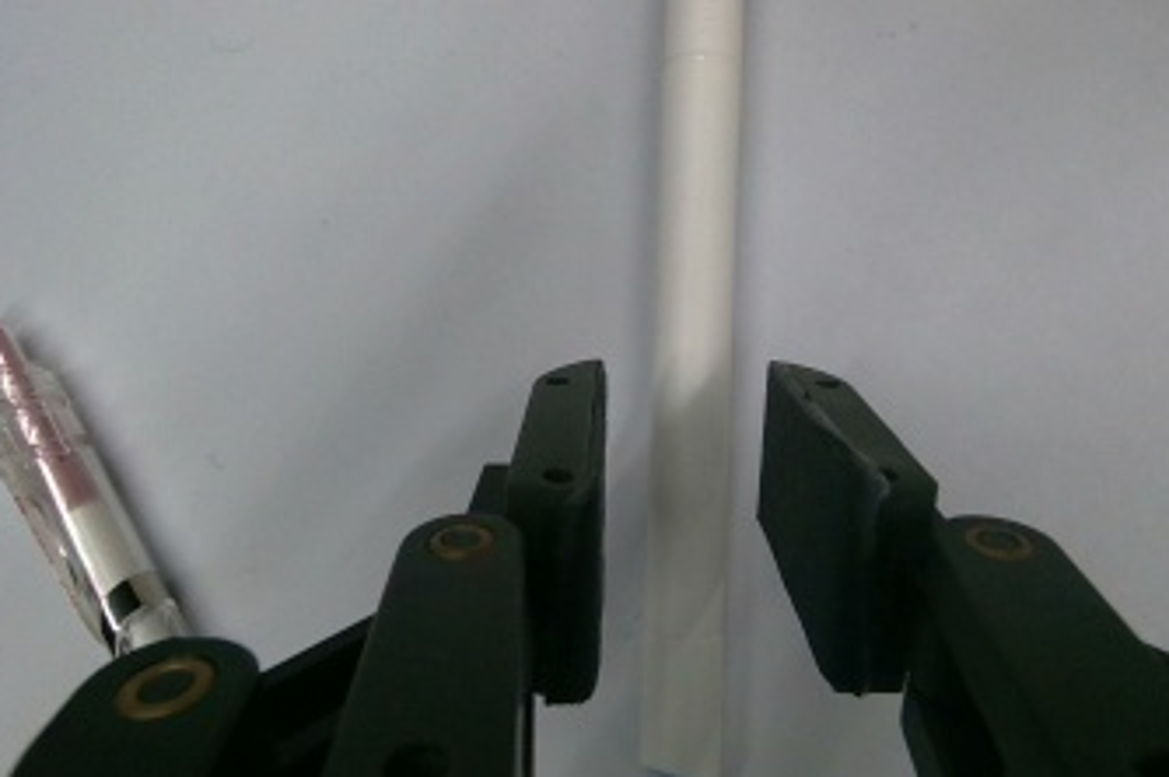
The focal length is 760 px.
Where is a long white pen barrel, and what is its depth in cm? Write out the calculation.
Location: (680, 610)
Endpoints: (656, 391), (729, 393)
Span in pixels = √((729 - 656)² + (393 - 391)²) = 73 px
True span ≈ 1.2 cm
Distance = focal length · true span / span in pixels = 760 · 1.2 / 73 = 12.5 cm
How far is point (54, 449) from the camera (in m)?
0.13
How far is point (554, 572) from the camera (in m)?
0.08
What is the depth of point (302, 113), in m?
0.14
